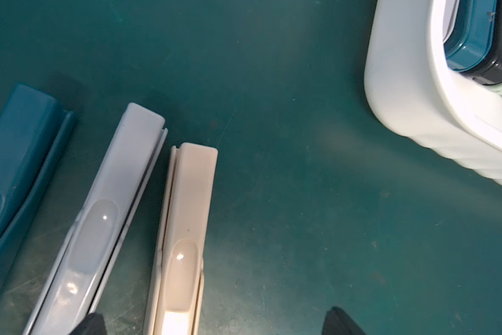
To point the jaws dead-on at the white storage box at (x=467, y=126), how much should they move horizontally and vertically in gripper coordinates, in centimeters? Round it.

Right by 14 cm, up by 3 cm.

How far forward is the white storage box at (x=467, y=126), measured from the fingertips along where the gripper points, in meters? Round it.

0.08 m.

